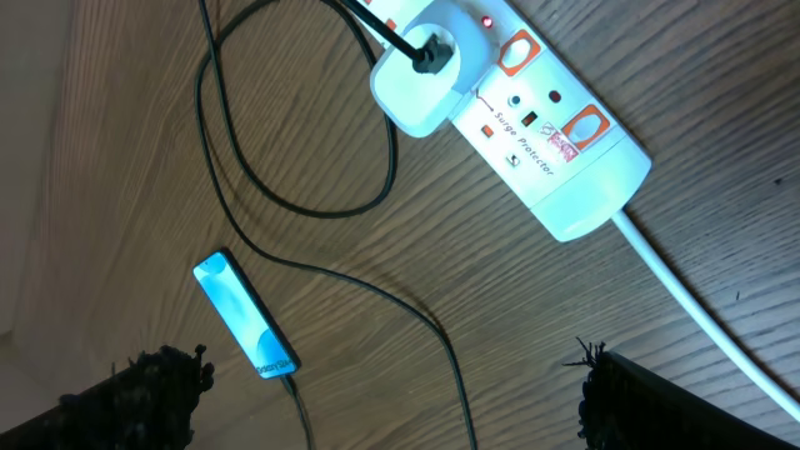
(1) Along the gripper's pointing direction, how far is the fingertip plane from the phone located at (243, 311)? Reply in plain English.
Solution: Close to 29.6 cm.
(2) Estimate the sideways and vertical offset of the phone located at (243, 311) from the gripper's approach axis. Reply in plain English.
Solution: Move the gripper 17.3 cm left and 20.6 cm down.
